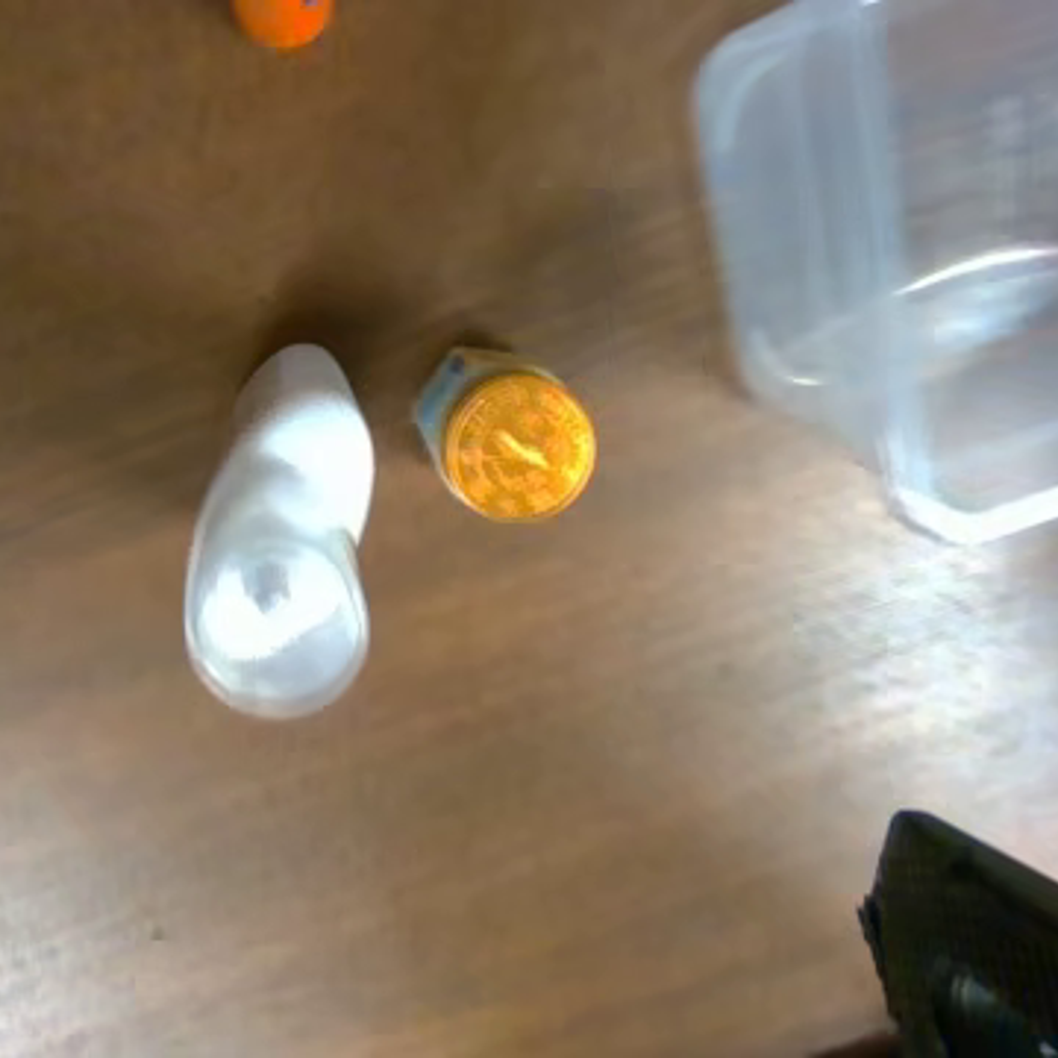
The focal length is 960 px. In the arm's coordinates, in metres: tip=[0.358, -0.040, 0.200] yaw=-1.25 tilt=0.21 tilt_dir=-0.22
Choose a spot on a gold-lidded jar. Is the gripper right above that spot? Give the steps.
Gold-lidded jar: pixel (506, 442)
Where the gripper would land: (369, 606)
Offset right in the picture ≈ 0.039 m
Offset up in the picture ≈ 0.013 m
Picture right, in the arm's axes = (cos(yaw), sin(yaw)) = (cos(-1.25), sin(-1.25)) = (0.315, -0.949)
Picture up, in the arm's axes = (-sin(yaw), cos(yaw)) = (0.949, 0.315)
Move = offset right · picture right + offset up · picture up = 0.039 · (0.315, -0.949) + 0.013 · (0.949, 0.315) = (0.025, -0.033) m
Goal = tip + move = (0.358, -0.040) + (0.025, -0.033) = (0.383, -0.073) m
Length of the move = √(0.025² + (-0.033)²) = 0.041 m
Lined up (within 0.02 m)? 0.041 ≥ 0.02, so no
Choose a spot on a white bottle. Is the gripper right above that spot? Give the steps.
White bottle: pixel (280, 536)
Where the gripper would land: (369, 606)
Offset right in the picture ≈ -0.015 m
Offset up in the picture ≈ 0.012 m
Picture right, in the arm's axes = (cos(yaw), sin(yaw)) = (cos(-1.25), sin(-1.25)) = (0.315, -0.949)
Picture up, in the arm's axes = (-sin(yaw), cos(yaw)) = (0.949, 0.315)
Move = offset right · picture right + offset up · picture up = -0.015 · (0.315, -0.949) + 0.012 · (0.949, 0.315) = (0.007, 0.018) m
Goal = tip + move = (0.358, -0.040) + (0.007, 0.018) = (0.365, -0.022) m
Length of the move = √(0.007² + 0.018²) = 0.019 m
Lined up (within 0.02 m)? 0.019 < 0.02, so yes
